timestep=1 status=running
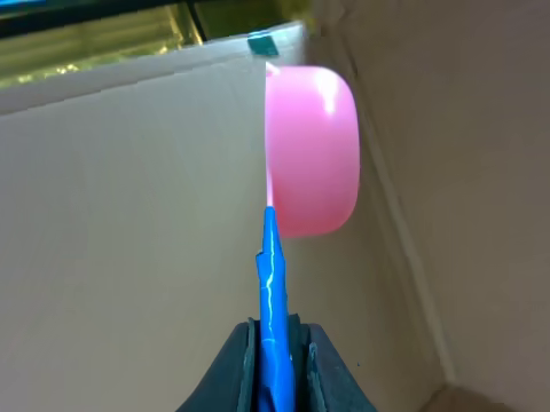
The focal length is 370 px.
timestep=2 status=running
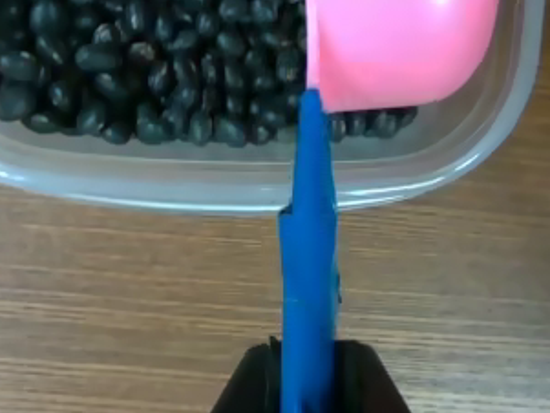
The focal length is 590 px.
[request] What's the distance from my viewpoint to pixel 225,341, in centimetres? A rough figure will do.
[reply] roughly 23cm
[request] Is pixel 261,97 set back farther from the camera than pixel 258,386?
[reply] yes
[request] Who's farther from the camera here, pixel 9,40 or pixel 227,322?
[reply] pixel 227,322
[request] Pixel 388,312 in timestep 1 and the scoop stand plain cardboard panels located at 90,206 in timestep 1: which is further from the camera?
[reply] pixel 388,312 in timestep 1
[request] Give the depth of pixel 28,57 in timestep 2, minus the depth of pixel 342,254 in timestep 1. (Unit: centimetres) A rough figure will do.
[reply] -49cm
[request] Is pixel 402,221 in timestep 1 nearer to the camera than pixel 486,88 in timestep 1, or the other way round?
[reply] pixel 486,88 in timestep 1
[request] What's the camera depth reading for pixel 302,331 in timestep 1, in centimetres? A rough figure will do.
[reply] roughly 9cm
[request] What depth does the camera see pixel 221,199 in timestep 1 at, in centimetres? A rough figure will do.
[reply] roughly 56cm
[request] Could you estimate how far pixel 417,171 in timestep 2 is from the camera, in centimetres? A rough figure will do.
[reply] roughly 15cm
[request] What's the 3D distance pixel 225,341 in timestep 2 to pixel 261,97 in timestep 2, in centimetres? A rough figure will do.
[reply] roughly 10cm
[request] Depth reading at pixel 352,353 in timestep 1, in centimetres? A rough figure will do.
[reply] roughly 65cm
